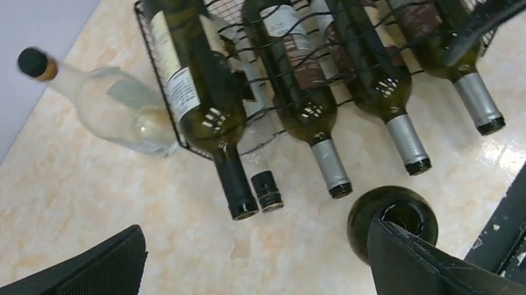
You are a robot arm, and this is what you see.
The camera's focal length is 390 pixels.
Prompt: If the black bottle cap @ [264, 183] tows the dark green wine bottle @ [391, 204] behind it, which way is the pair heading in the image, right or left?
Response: left

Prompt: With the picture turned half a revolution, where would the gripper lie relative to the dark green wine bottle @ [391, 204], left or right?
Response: right

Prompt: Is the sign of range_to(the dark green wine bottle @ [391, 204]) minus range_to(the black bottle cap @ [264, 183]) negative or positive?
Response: negative

